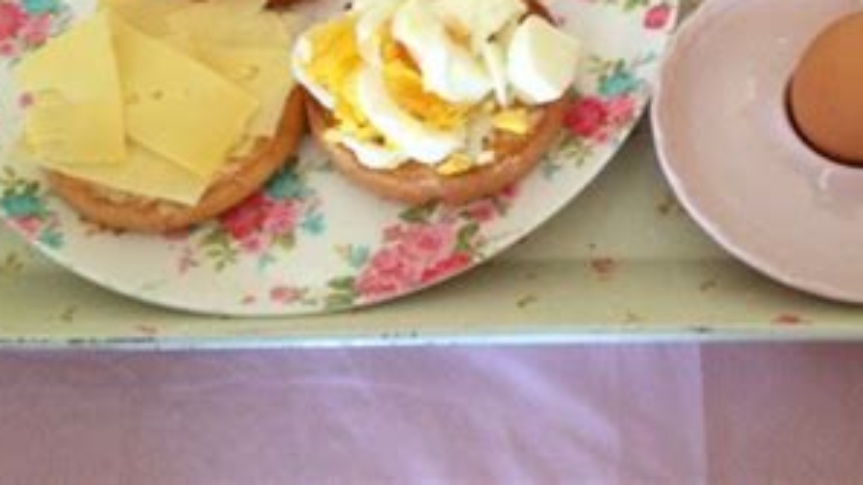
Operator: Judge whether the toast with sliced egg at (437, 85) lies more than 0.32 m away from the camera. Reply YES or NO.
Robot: YES.
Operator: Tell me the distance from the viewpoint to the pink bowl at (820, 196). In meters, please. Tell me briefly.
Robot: Depth: 0.636 m.
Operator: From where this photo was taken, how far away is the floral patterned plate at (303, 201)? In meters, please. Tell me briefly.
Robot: Around 0.662 m.
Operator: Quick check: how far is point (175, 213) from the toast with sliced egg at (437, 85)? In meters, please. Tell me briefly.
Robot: Around 0.098 m, point to point.
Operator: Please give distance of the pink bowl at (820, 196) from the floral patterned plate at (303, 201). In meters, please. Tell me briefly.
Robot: Roughly 0.173 m in a straight line.
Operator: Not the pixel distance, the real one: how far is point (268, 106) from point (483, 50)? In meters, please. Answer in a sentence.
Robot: It comes to 0.078 m.
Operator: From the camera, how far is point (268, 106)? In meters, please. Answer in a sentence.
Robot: Its depth is about 0.657 m.
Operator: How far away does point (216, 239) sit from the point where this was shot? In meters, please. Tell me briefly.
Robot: 0.647 m, roughly.
